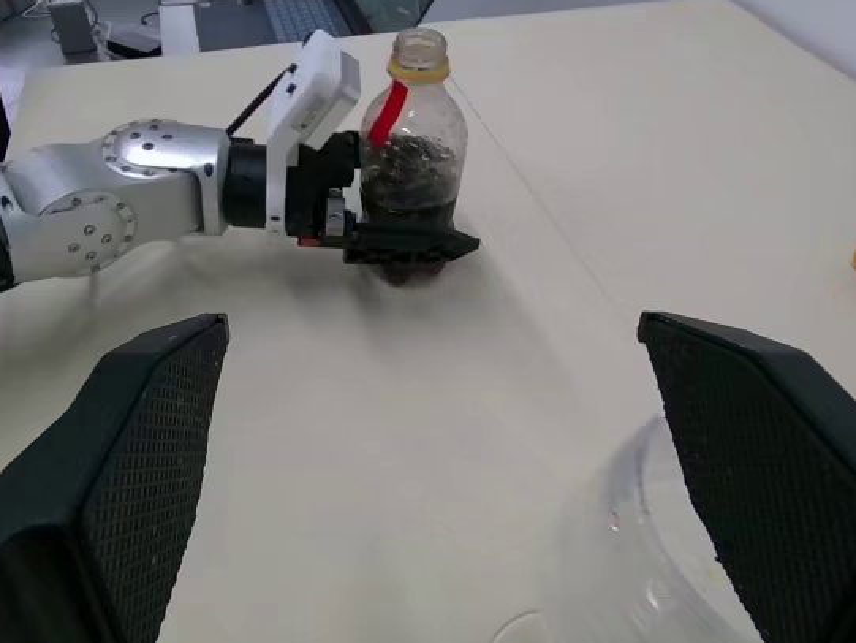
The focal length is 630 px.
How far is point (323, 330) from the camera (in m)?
0.375
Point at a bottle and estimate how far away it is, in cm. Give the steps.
Position in the image: (413, 140)
Edge pixels: (414, 29), (414, 220)
Size in the image = 220 - 29 = 191 px
Real size ≈ 10.9 cm
Depth = focal length * real size / size in the image = 630 * 10.9 / 191 = 36.0 cm
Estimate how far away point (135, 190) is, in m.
0.319
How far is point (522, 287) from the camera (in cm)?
40.3
